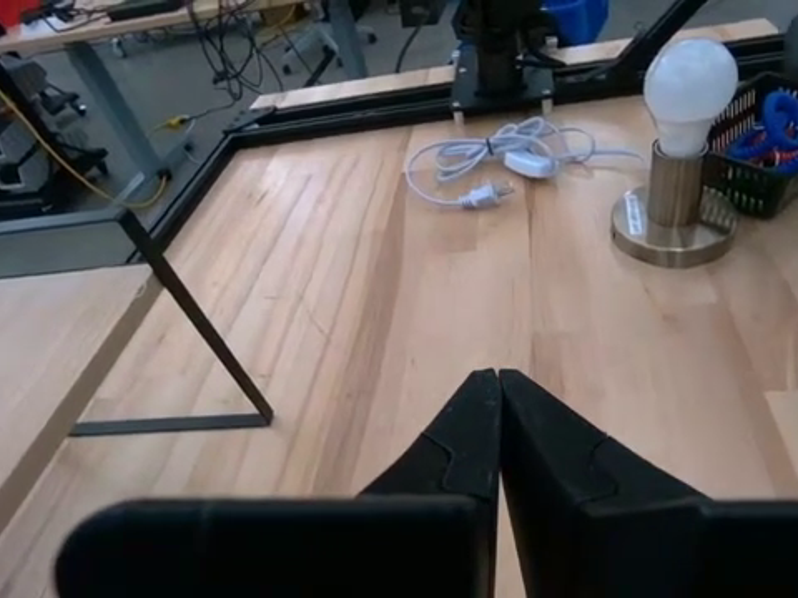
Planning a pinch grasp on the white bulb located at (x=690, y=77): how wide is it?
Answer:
The white bulb located at (x=690, y=77): about 5.6 centimeters.
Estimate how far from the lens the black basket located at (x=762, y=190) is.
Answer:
Around 42.3 centimeters.
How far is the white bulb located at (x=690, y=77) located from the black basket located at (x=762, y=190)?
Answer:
About 12.8 centimeters apart.
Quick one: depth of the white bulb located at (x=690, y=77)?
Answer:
It's roughly 35.3 centimeters from the lens.
